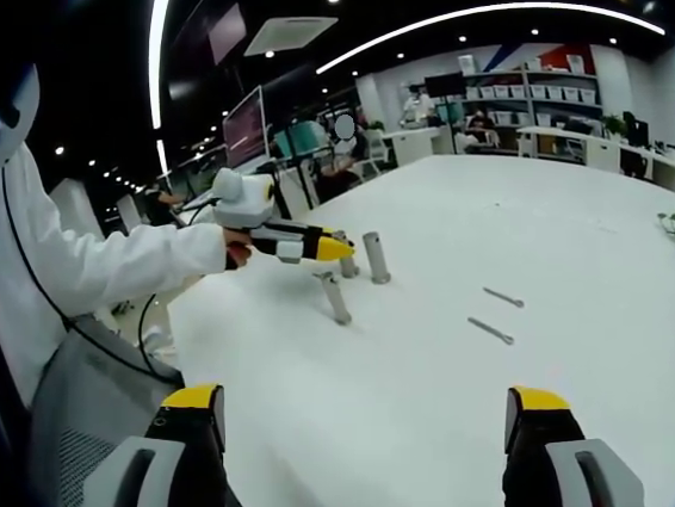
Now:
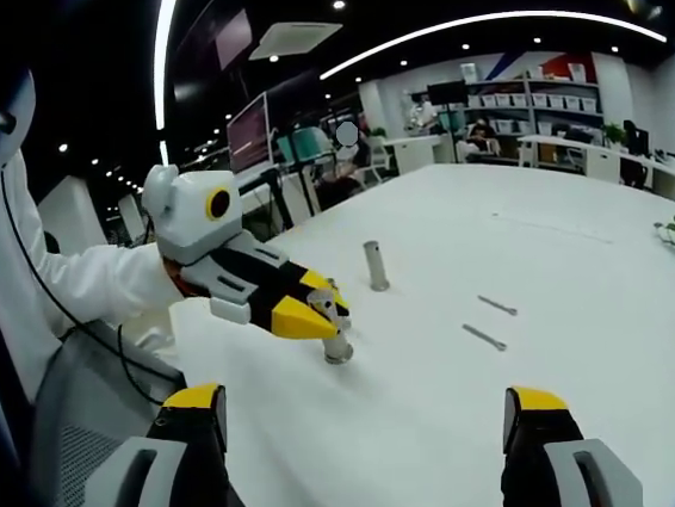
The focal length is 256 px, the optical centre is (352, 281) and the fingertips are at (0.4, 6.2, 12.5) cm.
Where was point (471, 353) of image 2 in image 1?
[475, 348]
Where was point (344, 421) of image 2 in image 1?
[343, 418]
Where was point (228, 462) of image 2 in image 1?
[225, 462]
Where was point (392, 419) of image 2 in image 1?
[396, 416]
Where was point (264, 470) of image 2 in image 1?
[262, 469]
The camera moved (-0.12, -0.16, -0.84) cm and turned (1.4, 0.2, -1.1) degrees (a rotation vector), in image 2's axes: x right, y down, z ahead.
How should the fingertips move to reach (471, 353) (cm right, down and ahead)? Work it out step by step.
In image 1: (475, 348)
Lens distortion: too large to triangulate
Depth by eye: about 21.3 cm
Right of the camera: about 11.0 cm
Down from the camera: about 6.7 cm
From the fingertips = (right, down, depth) - fingertips = (11.0, 6.7, 21.3) - (0.4, 6.2, 12.5) = (10.6, 0.5, 8.8) cm
Between the fingers? no
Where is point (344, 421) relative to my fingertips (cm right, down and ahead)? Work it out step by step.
In image 1: (343, 418)
Lens distortion: too large to triangulate
Depth by eye: about 19.0 cm
Right of the camera: about -0.7 cm
Down from the camera: about 11.7 cm
From the fingertips = (right, down, depth) - fingertips = (-0.7, 11.7, 19.0) - (0.4, 6.2, 12.5) = (-1.1, 5.5, 6.5) cm
Between the fingers? no
